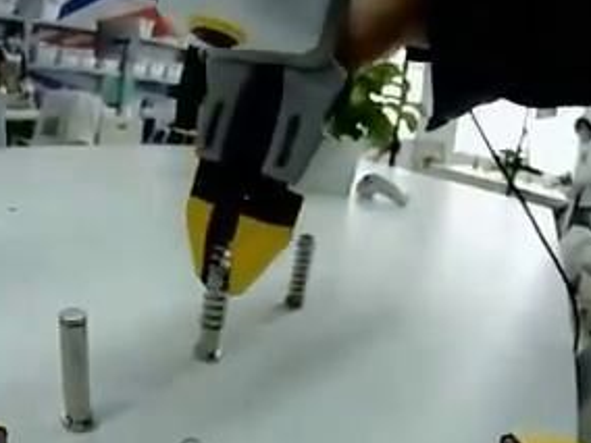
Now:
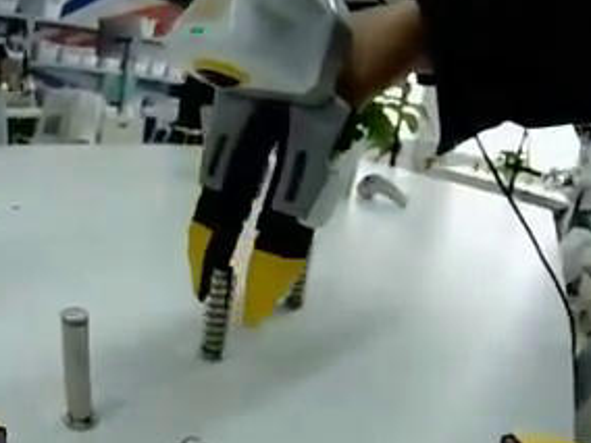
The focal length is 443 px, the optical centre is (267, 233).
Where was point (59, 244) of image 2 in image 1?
[58, 246]
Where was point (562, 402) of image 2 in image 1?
[565, 401]
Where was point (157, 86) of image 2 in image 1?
[155, 87]
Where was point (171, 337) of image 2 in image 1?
[170, 338]
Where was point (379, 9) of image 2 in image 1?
moved
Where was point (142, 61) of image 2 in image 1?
[141, 62]
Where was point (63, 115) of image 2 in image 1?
[61, 116]
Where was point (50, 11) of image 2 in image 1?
[49, 12]
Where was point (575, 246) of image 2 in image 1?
[575, 244]
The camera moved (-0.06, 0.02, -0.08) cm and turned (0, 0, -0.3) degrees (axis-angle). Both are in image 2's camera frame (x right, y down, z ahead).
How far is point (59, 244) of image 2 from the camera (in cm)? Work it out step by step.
In image 1: (58, 246)
Lens distortion: too large to triangulate
Estimated depth ≈ 39.8 cm
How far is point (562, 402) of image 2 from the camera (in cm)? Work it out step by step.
In image 1: (565, 401)
Lens distortion: too large to triangulate
Estimated depth ≈ 24.3 cm
